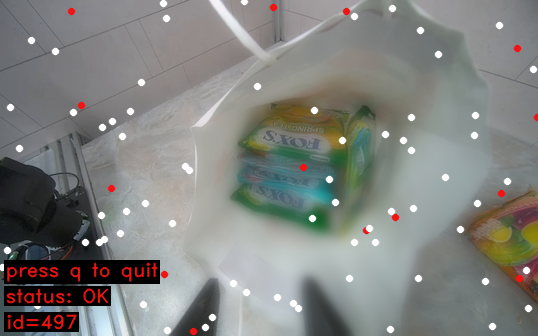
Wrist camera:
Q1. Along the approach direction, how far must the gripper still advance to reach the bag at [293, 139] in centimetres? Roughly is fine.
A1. ~17 cm

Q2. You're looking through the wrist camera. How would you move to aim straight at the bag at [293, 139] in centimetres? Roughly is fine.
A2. Right 5 cm, up 2 cm

